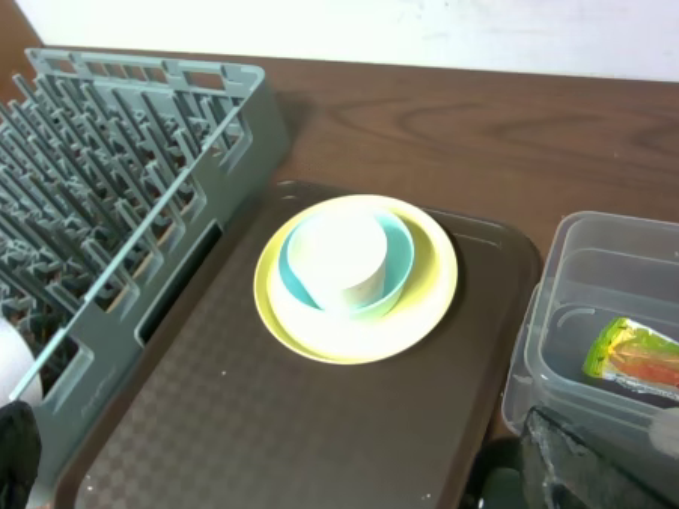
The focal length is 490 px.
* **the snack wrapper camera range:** 335 millimetres
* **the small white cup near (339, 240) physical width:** 73 millimetres
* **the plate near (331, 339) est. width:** 186 millimetres
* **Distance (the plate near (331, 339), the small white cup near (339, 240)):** 96 millimetres
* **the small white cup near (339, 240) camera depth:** 381 millimetres
